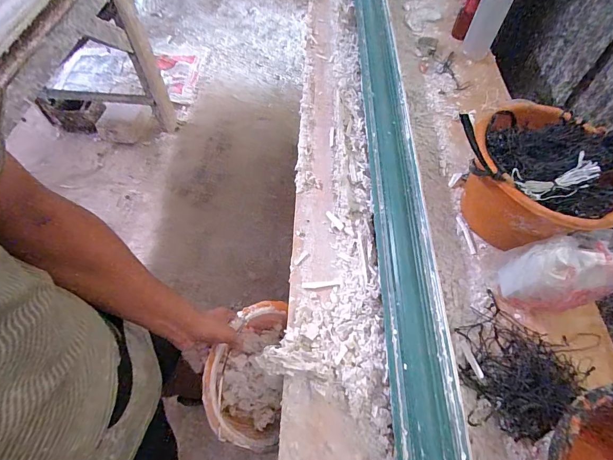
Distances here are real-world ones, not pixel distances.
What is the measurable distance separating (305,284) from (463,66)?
0.860 m

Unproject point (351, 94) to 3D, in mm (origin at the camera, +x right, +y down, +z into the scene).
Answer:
(124, -370, 889)

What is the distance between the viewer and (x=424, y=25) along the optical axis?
3.608 ft

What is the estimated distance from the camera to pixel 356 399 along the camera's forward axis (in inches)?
21.79

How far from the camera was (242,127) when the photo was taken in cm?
195.5

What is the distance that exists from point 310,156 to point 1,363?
0.649 metres

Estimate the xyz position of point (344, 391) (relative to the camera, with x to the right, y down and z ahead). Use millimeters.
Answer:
(64, 260, 560)

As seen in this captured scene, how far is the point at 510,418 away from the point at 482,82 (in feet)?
3.003

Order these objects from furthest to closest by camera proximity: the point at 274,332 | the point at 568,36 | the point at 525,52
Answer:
1. the point at 525,52
2. the point at 568,36
3. the point at 274,332

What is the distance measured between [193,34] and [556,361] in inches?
106.70

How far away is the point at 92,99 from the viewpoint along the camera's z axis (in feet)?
5.827

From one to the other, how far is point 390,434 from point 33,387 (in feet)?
1.507

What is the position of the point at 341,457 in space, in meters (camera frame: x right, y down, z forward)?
(0.055, 0.343, 0.530)

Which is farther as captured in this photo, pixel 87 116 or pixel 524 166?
pixel 87 116

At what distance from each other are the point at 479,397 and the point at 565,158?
1.469 ft

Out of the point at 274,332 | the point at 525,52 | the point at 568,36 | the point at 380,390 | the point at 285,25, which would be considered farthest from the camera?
the point at 285,25

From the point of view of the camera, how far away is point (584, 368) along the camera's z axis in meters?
0.555

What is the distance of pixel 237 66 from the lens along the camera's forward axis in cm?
222.0

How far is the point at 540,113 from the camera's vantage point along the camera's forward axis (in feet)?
2.034

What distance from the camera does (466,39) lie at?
1.020 m

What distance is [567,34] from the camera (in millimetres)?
1334

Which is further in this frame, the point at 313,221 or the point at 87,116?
the point at 87,116

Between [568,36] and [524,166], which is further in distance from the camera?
[568,36]
